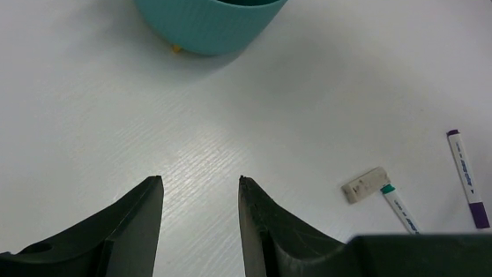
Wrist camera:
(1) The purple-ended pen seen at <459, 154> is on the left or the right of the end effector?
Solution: right
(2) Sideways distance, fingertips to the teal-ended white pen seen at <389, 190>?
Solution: right 19.8 centimeters
